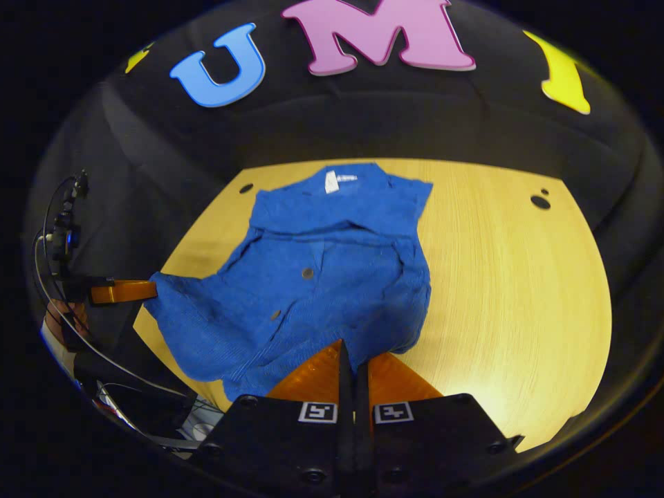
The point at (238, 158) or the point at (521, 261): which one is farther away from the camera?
point at (238, 158)
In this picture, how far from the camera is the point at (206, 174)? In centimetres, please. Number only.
85.5
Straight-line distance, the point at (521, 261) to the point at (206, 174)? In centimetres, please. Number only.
115.5
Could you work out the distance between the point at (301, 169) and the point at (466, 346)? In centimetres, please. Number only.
68.2
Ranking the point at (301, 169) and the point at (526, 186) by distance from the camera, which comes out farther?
point at (301, 169)
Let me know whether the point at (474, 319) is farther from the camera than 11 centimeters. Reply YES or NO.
YES
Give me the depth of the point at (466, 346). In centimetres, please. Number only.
22.8
